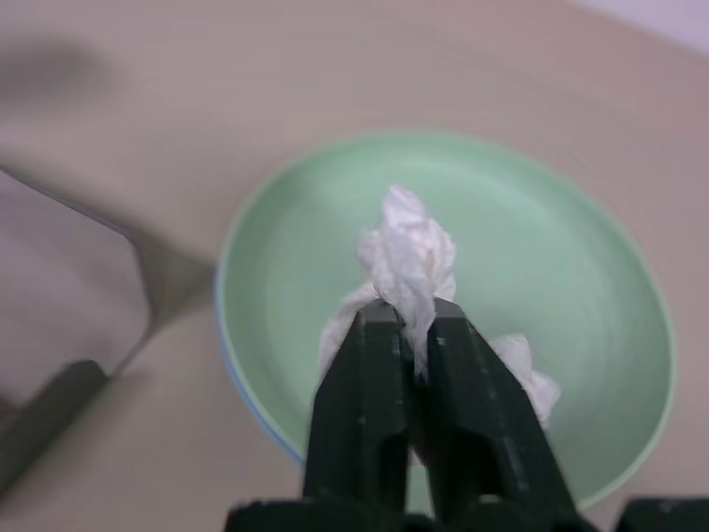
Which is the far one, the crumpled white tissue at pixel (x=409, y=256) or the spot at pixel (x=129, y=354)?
spot at pixel (x=129, y=354)
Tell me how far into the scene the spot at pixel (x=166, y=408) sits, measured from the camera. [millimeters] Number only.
167
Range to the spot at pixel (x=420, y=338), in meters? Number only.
0.078
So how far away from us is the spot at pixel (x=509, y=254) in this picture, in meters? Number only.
0.234
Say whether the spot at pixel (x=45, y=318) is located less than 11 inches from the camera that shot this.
yes
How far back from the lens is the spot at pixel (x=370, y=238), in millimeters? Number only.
97
